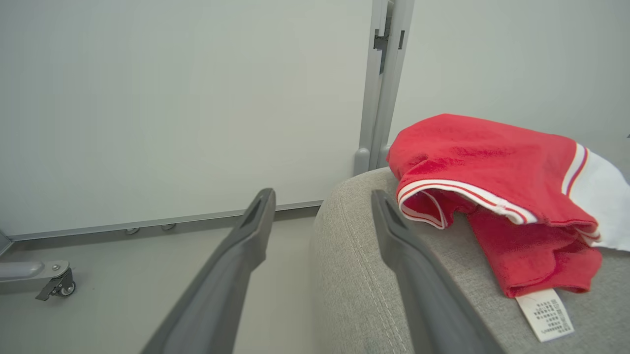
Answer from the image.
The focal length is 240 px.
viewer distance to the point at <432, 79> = 55 cm
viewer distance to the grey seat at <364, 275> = 23 cm
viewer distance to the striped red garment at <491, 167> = 19 cm
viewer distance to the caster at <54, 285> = 50 cm
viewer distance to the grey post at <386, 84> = 54 cm
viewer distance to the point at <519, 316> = 16 cm
